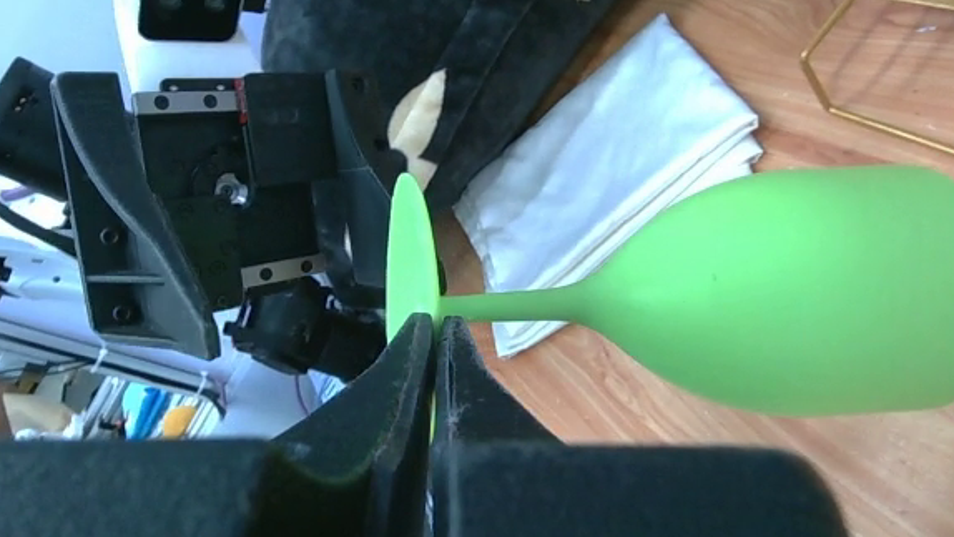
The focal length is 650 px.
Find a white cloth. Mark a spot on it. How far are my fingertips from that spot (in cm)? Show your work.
Where the fingertips would meet: pixel (437, 330), depth ≈ 14.9 cm
White cloth: pixel (654, 132), depth ≈ 47.4 cm
Forward = object depth - fingertip depth = 47.4 - 14.9 = 32.5 cm
Right of the fingertips ≈ 14.5 cm
Down from the fingertips ≈ -10.2 cm
Straight-line distance = √(forward² + right² + down²) = √(32.5² + 14.5² + (-10.2)²) = 37.0 cm
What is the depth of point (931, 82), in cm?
35.1
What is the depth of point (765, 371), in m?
0.17
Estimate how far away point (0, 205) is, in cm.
37.9
